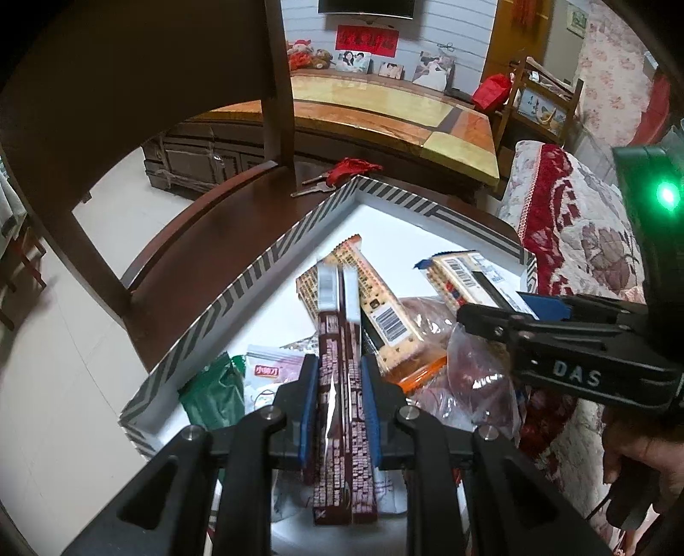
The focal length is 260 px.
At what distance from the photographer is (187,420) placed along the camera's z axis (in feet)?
0.48

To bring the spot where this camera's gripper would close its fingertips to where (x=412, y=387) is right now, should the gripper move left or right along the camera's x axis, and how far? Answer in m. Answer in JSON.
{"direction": "right", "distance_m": 0.042}

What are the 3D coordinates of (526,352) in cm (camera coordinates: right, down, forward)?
(7.4, 2.3, 8.3)

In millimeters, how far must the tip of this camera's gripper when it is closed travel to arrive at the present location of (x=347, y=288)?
42

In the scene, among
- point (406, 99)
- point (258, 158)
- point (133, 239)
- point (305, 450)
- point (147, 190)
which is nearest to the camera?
point (305, 450)

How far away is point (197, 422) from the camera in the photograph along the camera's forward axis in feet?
0.44

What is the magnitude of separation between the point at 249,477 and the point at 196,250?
256 mm

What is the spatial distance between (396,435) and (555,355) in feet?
0.22

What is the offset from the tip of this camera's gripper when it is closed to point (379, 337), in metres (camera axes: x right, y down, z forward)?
(0.025, -0.009, 0.024)

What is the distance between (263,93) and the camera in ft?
0.86

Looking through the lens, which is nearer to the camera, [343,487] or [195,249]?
[343,487]

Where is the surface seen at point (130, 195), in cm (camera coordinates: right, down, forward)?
(-115.9, -55.1, 103.9)

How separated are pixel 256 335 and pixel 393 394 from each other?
13.2 cm

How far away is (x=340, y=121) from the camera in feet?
1.54

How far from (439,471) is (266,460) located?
0.05 meters

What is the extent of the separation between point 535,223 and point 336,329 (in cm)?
44.0

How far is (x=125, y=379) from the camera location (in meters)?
0.54

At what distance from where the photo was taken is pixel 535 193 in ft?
1.19

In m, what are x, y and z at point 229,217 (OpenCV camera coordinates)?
(-0.129, -0.091, 0.284)

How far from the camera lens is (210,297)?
21.8 cm

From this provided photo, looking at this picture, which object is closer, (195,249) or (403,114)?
(195,249)

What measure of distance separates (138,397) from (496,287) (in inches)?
10.16

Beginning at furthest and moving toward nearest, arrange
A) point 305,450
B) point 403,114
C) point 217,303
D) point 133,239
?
point 133,239 → point 403,114 → point 217,303 → point 305,450

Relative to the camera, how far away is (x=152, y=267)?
0.23 m

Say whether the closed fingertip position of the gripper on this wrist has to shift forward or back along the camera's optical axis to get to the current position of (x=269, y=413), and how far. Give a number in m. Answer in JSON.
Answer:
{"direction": "back", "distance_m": 0.053}

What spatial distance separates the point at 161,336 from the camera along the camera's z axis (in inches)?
7.49
